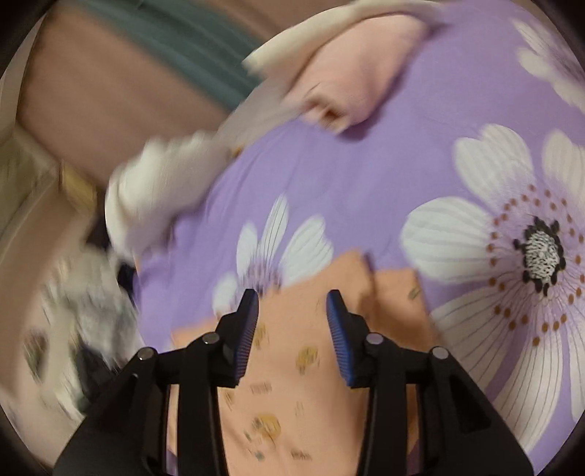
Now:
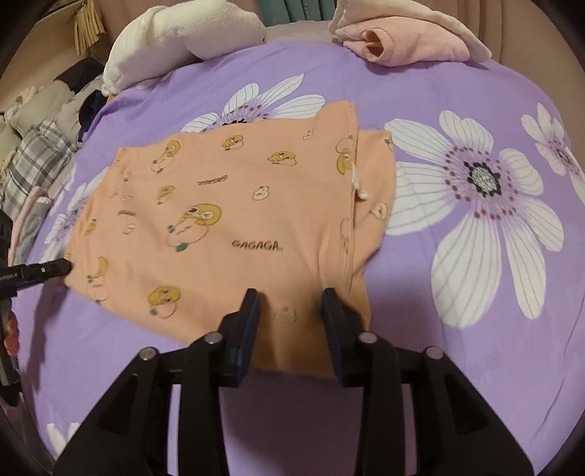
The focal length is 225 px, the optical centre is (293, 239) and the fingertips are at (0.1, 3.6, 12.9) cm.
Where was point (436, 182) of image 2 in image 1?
[483, 324]
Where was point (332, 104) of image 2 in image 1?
[339, 260]
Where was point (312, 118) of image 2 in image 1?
[323, 274]
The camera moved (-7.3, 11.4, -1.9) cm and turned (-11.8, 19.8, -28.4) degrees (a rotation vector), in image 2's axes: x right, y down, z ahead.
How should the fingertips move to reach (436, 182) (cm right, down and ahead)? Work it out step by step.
In image 1: (483, 324)
Lens distortion: too large to triangulate
Depth ≈ 15.4 cm
Right of the camera ≈ 11.8 cm
Down from the camera ≈ -4.7 cm
Offset = (right, down, depth) - fingertips = (11.8, -4.7, 15.4) - (0.1, 3.6, 12.9) = (11.7, -8.3, 2.5) cm
Between the fingers? no
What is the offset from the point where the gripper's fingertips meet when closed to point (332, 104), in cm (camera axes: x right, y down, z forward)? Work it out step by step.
In image 1: (339, 260)
Lens distortion: too large to triangulate
Depth ≈ 19.0 cm
Right of the camera ≈ 3.8 cm
Down from the camera ≈ -13.2 cm
Offset = (right, down, depth) - fingertips = (3.8, -13.2, 19.0) - (0.1, 3.6, 12.9) = (3.7, -16.8, 6.1) cm
Between the fingers? no
